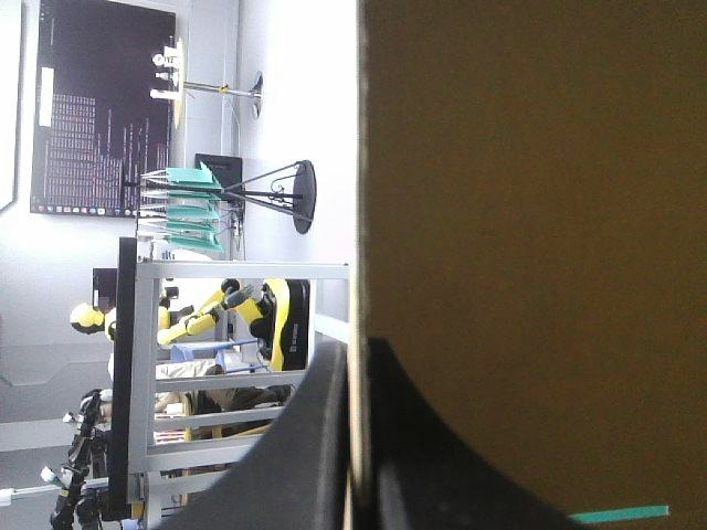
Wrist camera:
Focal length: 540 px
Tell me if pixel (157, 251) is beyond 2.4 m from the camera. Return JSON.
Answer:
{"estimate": true}
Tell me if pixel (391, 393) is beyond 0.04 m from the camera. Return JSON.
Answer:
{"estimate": true}
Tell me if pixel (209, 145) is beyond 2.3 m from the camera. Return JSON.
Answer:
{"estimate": true}
